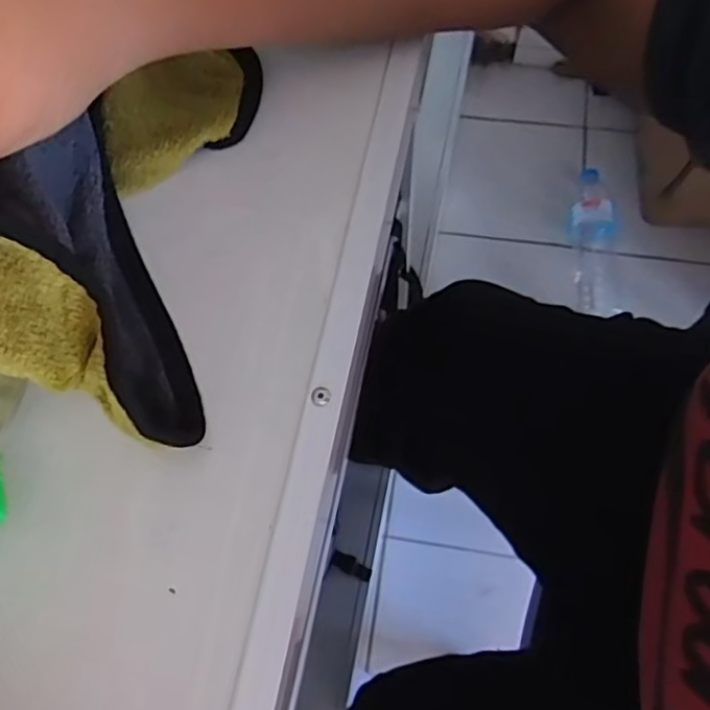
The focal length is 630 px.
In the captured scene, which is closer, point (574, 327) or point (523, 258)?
point (574, 327)

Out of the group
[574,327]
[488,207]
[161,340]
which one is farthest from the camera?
[488,207]

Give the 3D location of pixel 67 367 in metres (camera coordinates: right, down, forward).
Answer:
(-0.092, 0.004, 0.202)

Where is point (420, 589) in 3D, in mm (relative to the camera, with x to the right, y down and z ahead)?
(101, 362, 976)

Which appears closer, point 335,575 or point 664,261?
point 335,575

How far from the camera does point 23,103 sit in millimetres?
166

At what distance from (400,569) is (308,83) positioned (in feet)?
2.815

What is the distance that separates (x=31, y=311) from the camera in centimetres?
19.0

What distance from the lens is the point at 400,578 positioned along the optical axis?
0.984 meters

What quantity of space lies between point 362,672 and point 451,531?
0.249 meters

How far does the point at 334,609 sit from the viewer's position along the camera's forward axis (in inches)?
33.45

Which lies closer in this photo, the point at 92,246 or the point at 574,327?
the point at 92,246

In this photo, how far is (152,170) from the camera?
0.245 meters

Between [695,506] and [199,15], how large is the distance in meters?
0.316

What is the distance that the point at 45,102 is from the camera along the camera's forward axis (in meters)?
0.172

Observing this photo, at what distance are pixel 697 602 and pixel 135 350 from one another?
0.279 meters

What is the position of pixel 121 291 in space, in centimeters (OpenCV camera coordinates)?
(-8.5, -2.3, 23.0)

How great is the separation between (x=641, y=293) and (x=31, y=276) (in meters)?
1.055

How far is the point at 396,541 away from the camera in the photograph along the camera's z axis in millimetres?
1016

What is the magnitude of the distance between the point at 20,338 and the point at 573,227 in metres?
1.099

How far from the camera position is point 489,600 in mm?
964

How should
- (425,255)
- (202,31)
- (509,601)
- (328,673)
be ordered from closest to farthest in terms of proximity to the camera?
(202,31) < (328,673) < (509,601) < (425,255)

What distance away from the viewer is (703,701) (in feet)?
0.911
